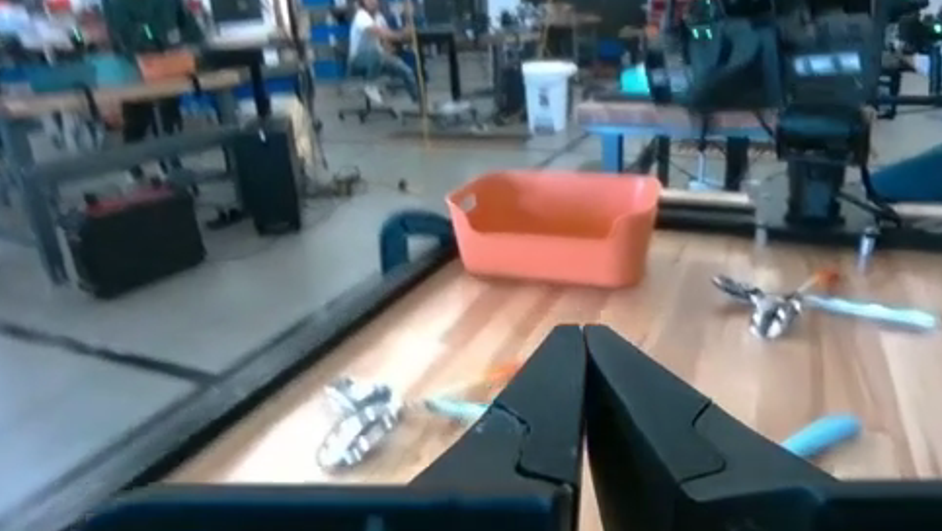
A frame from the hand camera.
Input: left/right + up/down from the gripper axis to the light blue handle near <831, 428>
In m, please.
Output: right by 0.173 and down by 0.178
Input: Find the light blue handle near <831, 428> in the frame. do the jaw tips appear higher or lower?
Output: higher
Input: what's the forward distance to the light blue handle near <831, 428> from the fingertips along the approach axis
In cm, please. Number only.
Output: 22.3
